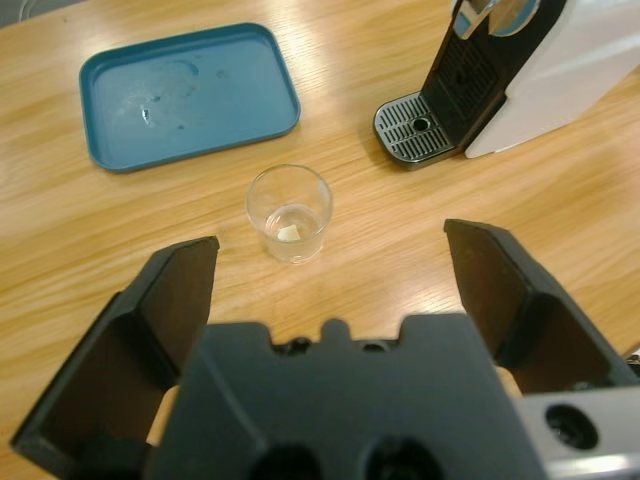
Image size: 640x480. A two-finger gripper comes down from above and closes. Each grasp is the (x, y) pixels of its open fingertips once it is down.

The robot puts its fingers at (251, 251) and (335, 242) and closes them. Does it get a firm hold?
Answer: Yes

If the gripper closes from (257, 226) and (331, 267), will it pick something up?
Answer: No

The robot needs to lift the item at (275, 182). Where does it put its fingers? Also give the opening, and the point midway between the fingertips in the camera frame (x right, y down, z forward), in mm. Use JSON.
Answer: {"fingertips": [[241, 218], [339, 209]], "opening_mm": 90, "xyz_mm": [-33, -42, 272]}

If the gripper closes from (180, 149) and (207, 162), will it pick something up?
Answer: No

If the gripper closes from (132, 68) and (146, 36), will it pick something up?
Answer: No

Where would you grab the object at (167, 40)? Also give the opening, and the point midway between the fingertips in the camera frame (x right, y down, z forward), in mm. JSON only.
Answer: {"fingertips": [[152, 33], [160, 63]], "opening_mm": 51, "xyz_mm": [-213, -263, 366]}

